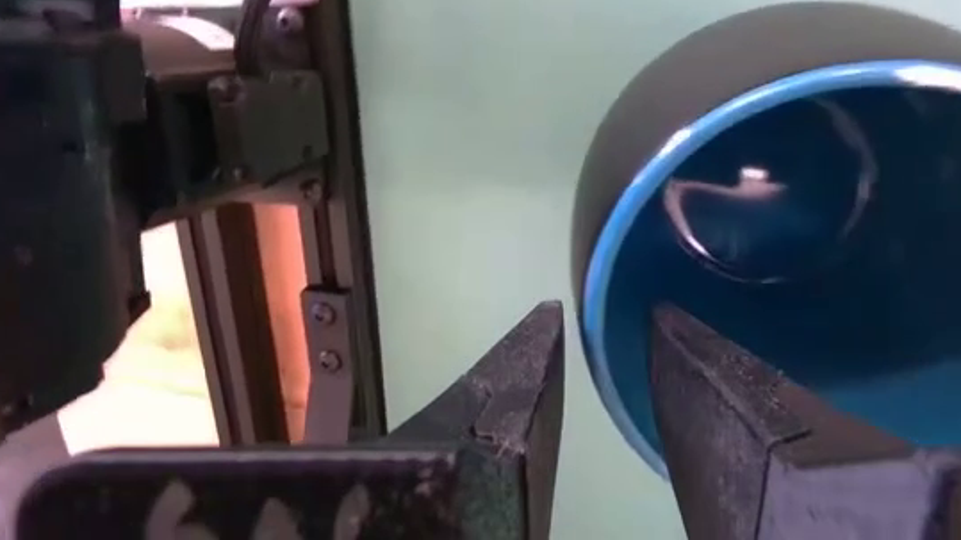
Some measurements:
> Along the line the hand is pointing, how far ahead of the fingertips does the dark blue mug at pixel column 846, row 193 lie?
Roughly 2.3 inches ahead of the tips.
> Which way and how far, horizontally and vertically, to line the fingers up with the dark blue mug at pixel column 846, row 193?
Shift it 2.9 inches to the right and 0.3 inches up.
